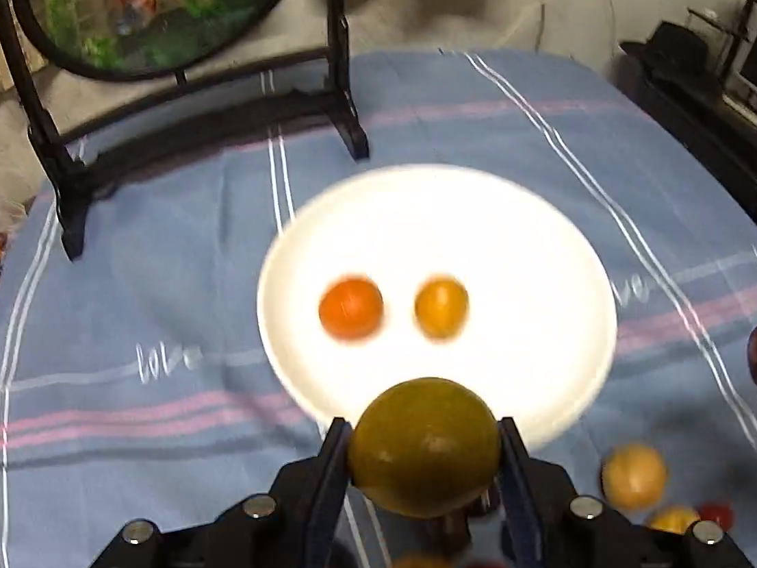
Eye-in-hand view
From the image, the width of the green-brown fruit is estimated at 0.04 m.
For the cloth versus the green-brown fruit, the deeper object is the cloth.
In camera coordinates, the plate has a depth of 0.34 m.
